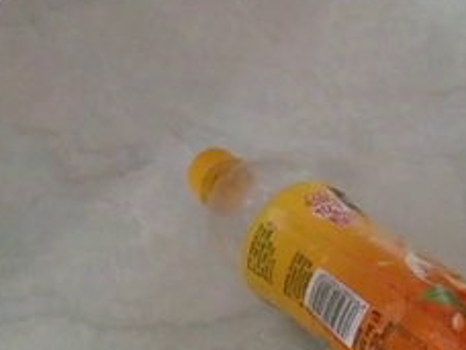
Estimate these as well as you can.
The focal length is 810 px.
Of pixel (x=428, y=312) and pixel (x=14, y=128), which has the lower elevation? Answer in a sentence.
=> Pixel (x=14, y=128) is lower.
